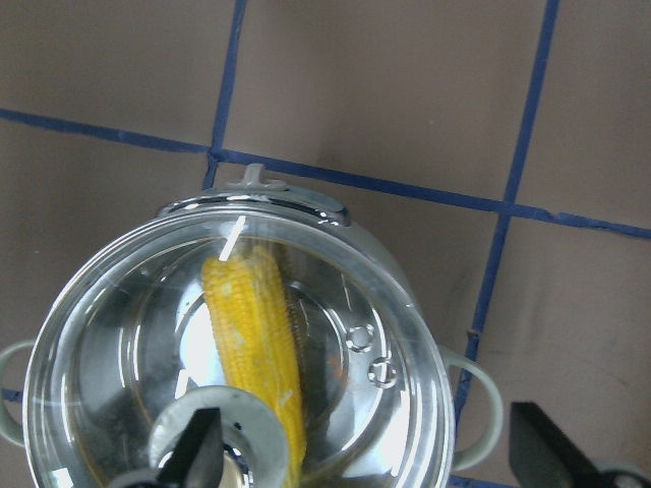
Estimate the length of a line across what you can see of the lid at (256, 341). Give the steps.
True span ≈ 22.1 cm
Endpoints: (38, 341), (432, 341)
Apparent span = 432 - 38 = 394 px
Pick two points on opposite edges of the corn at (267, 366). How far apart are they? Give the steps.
True span ≈ 4.8 cm
Endpoints: (226, 377), (296, 360)
Apparent span = √((296 - 226)² + (377 - 360)²) = 72 px
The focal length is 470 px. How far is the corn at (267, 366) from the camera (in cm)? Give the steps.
Distance from the camera = focal length · true span / apparent span = 470 · 4.8 / 72 = 31.3 cm
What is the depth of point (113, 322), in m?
0.307
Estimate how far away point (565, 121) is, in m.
0.374
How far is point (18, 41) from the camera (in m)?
0.380
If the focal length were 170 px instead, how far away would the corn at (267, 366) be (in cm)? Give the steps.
Distance from the camera = focal length · true span / apparent span = 170 · 4.8 / 72 = 11.3 cm
